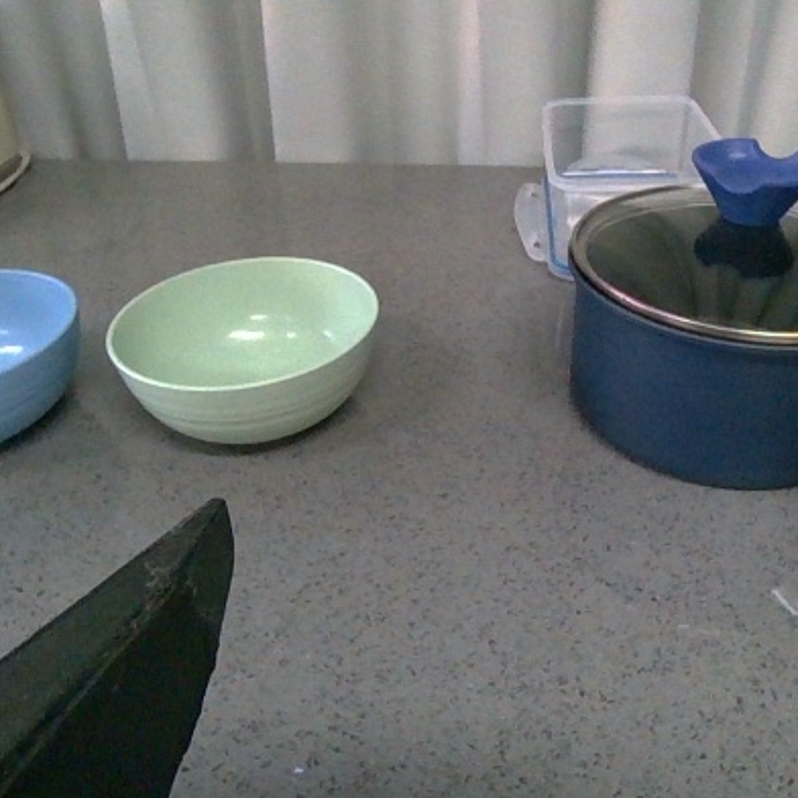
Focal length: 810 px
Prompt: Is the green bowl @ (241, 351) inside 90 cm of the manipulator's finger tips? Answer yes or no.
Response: yes

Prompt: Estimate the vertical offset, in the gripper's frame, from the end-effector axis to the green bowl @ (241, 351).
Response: 16.9 cm down

